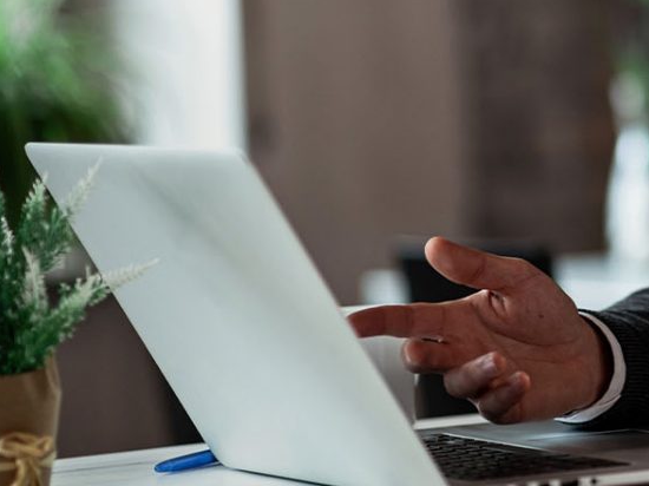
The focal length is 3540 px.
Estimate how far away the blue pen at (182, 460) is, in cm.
207.1
